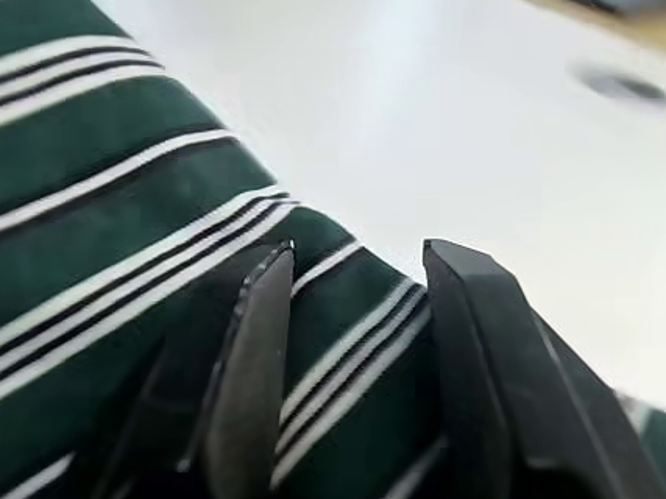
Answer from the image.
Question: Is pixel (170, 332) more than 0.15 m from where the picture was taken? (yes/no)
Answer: no

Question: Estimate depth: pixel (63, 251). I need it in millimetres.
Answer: 96 mm

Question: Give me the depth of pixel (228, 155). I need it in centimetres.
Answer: 12.0 cm

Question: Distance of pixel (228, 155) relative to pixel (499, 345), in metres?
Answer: 0.084 m

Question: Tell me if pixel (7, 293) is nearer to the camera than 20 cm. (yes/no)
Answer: yes

